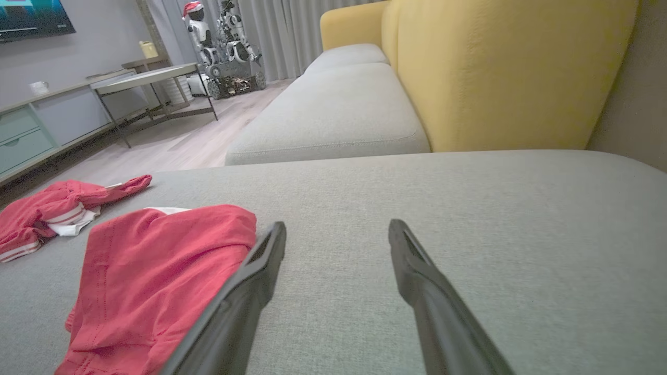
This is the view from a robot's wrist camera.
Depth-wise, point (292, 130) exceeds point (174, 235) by 45.8 cm.
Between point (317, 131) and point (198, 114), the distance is 225.4 cm.
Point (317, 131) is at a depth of 68.0 cm.
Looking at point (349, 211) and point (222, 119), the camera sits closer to point (349, 211).
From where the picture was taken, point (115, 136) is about 238.4 cm away.
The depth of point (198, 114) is 242.7 cm.
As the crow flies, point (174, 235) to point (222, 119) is 239.9 cm.
